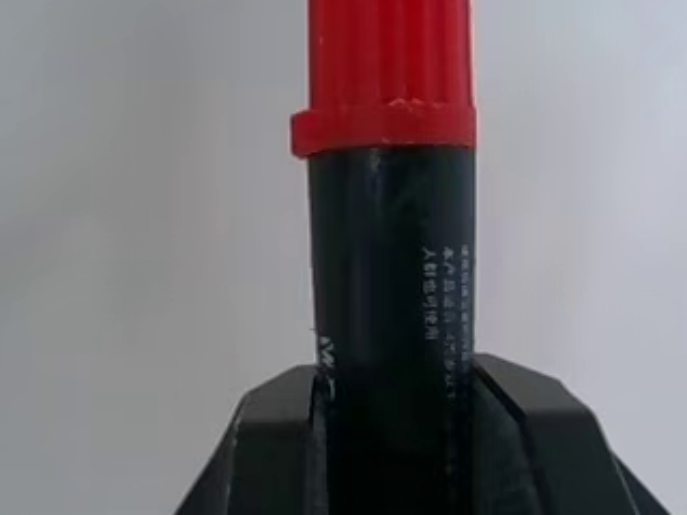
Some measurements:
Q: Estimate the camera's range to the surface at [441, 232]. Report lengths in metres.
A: 0.086 m.
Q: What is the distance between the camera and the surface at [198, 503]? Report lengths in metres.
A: 0.069 m.
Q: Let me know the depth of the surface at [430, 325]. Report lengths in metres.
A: 0.085 m.
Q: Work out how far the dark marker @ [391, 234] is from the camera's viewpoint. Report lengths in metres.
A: 0.084 m.
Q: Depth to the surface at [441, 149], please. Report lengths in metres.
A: 0.085 m.
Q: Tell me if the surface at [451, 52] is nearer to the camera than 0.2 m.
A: Yes.
